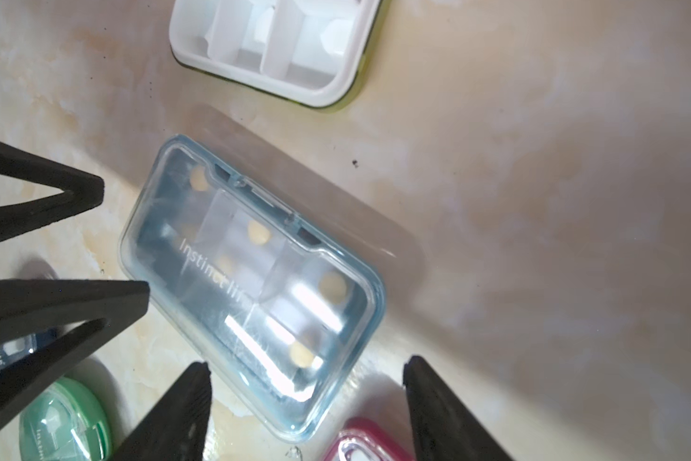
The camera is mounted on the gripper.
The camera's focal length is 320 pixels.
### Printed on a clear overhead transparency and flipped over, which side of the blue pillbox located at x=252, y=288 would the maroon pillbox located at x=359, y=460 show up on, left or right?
left

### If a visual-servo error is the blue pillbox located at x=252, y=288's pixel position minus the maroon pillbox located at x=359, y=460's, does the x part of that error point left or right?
left

